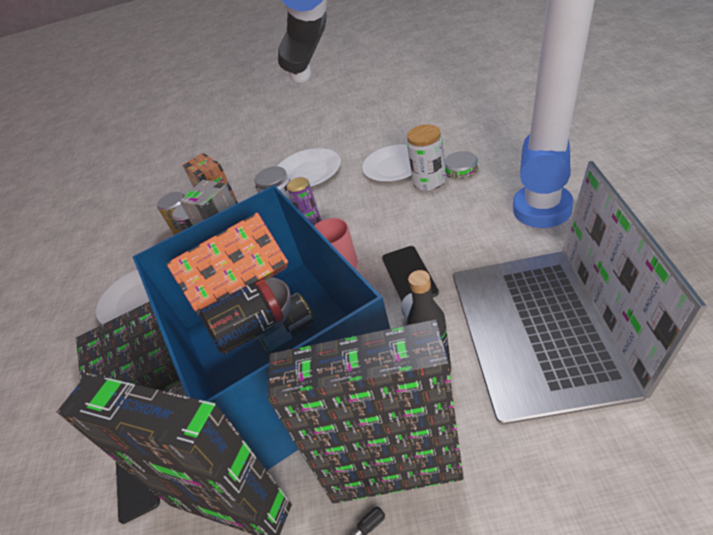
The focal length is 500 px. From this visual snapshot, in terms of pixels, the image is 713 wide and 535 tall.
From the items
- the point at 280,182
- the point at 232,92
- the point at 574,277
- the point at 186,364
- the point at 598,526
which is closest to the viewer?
the point at 598,526

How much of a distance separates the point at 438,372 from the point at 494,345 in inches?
14.53

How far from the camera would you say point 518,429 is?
0.773 metres

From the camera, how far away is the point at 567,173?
0.972m

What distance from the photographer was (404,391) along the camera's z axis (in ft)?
1.836

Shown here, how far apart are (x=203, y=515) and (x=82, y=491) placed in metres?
0.249

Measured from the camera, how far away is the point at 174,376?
3.163 feet

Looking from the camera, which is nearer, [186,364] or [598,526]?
[598,526]

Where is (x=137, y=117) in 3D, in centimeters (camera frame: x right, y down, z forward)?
(-86.2, -59.1, 196.9)

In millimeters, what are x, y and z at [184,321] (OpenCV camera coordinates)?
(-365, 114, 1059)

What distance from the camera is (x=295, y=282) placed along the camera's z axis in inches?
43.56

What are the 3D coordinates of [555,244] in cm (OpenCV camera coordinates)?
(41.1, -4.7, 103.1)

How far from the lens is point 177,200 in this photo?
4.096ft

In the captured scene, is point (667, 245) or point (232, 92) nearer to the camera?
point (667, 245)

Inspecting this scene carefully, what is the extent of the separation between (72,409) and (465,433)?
21.69 inches

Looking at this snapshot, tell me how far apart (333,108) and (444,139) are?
1.505ft

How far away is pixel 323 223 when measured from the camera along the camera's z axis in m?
1.088

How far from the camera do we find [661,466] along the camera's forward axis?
0.694 meters

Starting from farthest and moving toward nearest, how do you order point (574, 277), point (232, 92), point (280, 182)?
point (232, 92) → point (280, 182) → point (574, 277)

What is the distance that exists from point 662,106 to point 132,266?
143.0 cm

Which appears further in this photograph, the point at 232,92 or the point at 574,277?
the point at 232,92

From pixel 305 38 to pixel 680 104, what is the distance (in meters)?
1.002

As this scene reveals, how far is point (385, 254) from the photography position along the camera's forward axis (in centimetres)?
110.3
